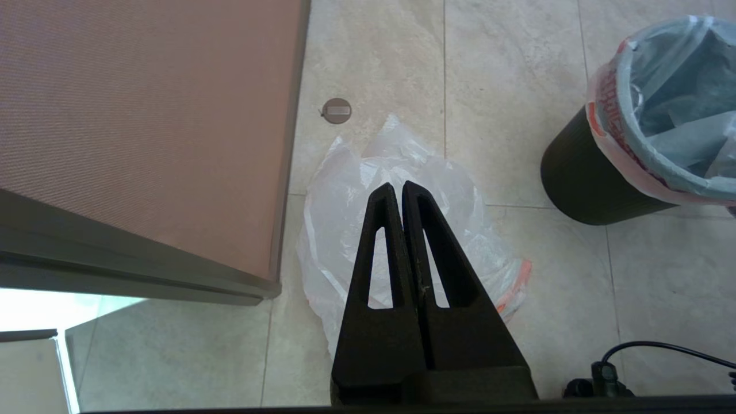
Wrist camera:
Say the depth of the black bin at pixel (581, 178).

25.3 inches.

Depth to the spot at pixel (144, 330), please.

25.1 inches.

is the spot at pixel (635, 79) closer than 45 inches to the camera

Yes.

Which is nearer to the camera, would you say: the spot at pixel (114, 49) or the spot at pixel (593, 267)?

The spot at pixel (114, 49).

